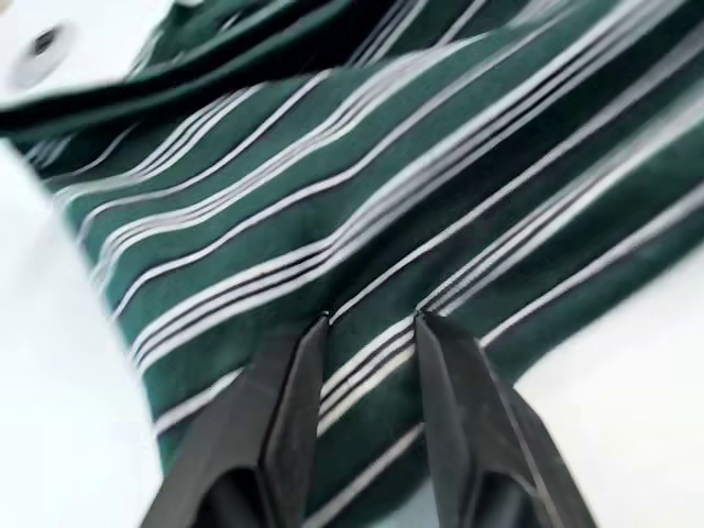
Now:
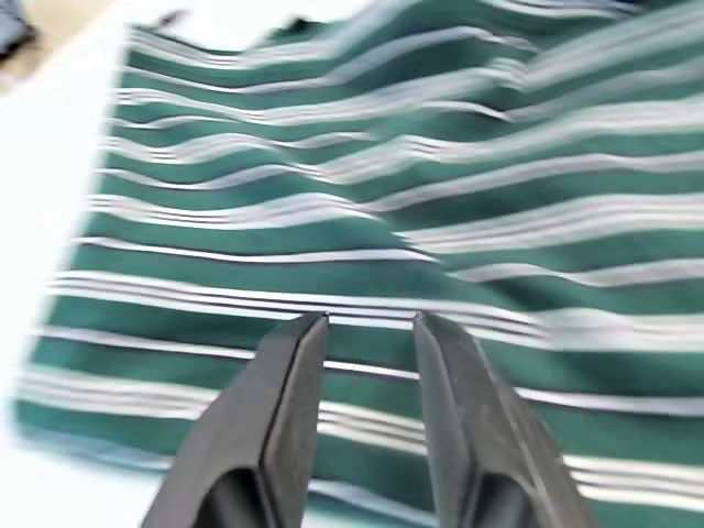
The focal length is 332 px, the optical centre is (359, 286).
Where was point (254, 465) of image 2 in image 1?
on the gripper
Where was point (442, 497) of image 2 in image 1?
on the gripper
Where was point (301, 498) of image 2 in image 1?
on the gripper
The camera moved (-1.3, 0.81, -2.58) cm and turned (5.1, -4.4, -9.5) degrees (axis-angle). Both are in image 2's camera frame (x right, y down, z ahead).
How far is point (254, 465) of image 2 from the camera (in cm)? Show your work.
In image 1: it moves with the camera, so can't triangulate
Depth by eye ≈ 5.3 cm
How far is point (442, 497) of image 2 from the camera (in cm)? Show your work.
In image 1: it moves with the camera, so can't triangulate
Depth by eye ≈ 6.4 cm
